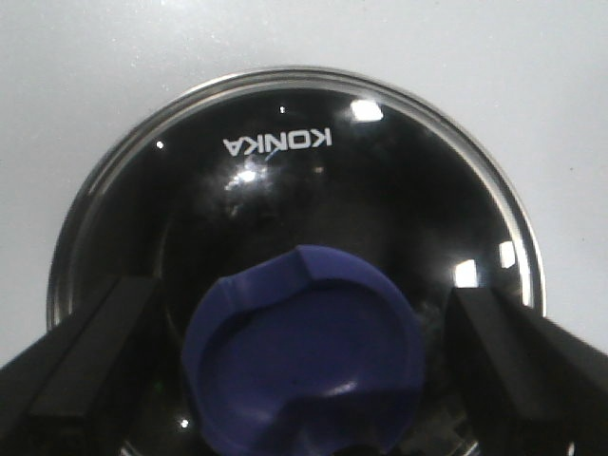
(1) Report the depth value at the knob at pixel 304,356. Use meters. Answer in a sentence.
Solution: Measured from the camera, the knob at pixel 304,356 is 0.110 meters away.
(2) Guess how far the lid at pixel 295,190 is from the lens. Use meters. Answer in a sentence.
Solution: The lid at pixel 295,190 is at a depth of 0.154 meters.
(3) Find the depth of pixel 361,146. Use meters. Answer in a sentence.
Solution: In this image, the depth of pixel 361,146 is roughly 0.154 meters.
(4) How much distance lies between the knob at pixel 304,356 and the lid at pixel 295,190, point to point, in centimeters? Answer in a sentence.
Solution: As the crow flies, the knob at pixel 304,356 to the lid at pixel 295,190 is 5.9 centimeters.
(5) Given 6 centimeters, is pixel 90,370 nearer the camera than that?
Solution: no
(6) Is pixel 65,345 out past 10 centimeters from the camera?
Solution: no
